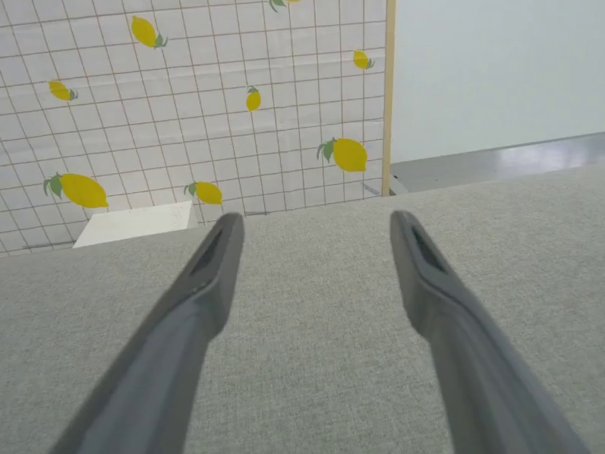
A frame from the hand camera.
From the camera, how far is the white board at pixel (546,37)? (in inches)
The depth is 40 in.

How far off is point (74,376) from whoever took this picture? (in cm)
I'd estimate 21 cm.

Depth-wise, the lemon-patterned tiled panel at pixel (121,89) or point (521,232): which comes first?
Point (521,232) is the nearer one.

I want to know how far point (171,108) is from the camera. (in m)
The camera is 0.75 m from point (171,108).

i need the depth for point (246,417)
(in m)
0.18 m.

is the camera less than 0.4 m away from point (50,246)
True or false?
false

